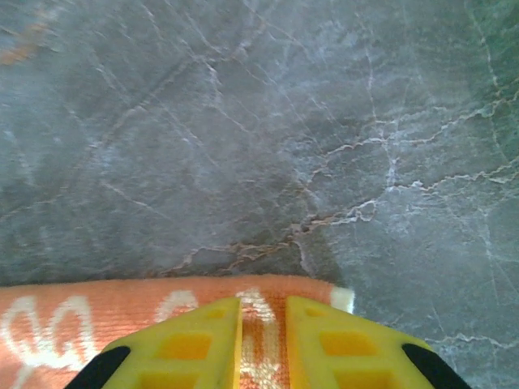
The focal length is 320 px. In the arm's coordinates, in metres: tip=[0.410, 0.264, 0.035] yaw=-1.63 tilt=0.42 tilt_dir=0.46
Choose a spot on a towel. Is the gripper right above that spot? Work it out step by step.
Towel: pixel (122, 304)
Where the gripper would land: (268, 302)
Offset right in the image: about -0.051 m
Offset up in the image: about -0.005 m
Image right, in the arm's axes = (cos(yaw), sin(yaw)) = (cos(-1.63), sin(-1.63)) = (-0.059, -0.998)
Image up, in the arm's axes = (-sin(yaw), cos(yaw)) = (0.998, -0.059)
Move = offset right * image right + offset up * image up = -0.051 * (-0.059, -0.998) + (-0.005) * (0.998, -0.059) = (-0.002, 0.051) m
New position = tip + move = (0.410, 0.264) + (-0.002, 0.051) = (0.408, 0.315) m
Distance to move = sqrt((-0.002)^2 + 0.051^2) = 0.051 m
Lined up (within 0.02 m)? 0.051 >= 0.02, so no
